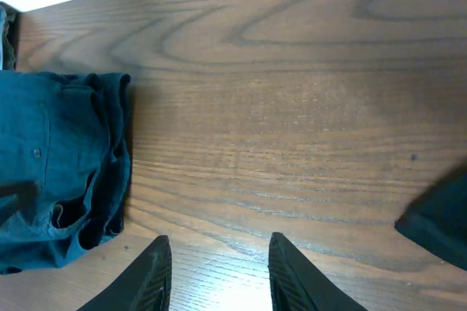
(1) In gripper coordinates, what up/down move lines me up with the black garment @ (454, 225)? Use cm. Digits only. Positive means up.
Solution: -6.5
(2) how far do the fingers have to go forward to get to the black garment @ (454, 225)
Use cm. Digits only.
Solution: 9.8
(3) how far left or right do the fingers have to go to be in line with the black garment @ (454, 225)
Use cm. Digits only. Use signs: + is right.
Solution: +17.8
